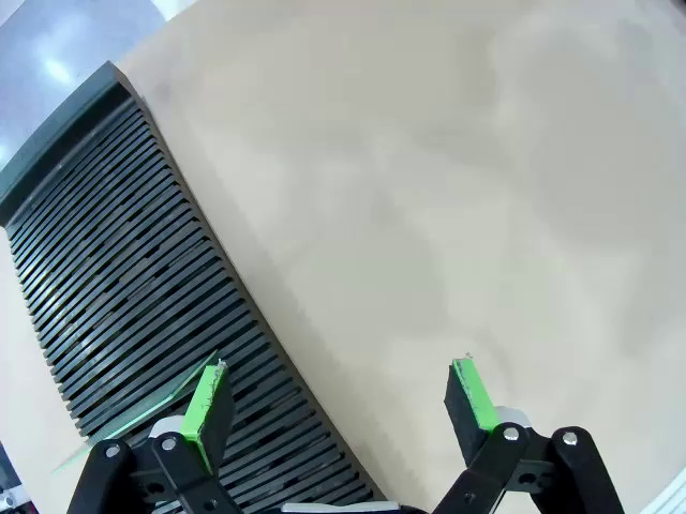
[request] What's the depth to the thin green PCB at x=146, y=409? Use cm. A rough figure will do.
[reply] ~22 cm
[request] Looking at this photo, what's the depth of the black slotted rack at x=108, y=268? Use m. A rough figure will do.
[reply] ~0.24 m
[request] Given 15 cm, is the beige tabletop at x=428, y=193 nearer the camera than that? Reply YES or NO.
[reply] NO
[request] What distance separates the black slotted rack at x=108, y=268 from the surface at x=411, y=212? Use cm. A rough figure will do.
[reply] ~21 cm
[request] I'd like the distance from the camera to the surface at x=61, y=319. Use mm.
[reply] ~241 mm
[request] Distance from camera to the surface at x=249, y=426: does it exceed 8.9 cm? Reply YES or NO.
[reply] YES
